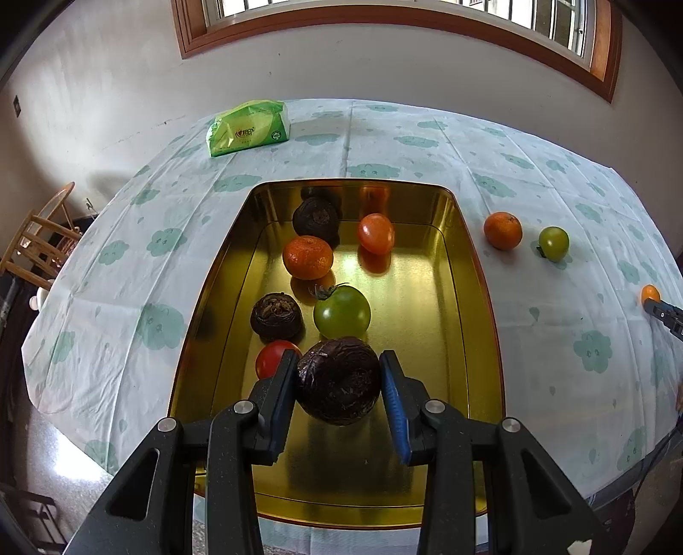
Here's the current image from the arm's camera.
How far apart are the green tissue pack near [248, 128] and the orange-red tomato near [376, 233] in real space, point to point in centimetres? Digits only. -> 30.5
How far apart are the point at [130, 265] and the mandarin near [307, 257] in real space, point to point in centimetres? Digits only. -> 22.9
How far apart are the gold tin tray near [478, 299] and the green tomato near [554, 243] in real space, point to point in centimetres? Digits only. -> 14.6
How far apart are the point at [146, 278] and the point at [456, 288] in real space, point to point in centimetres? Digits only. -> 30.0
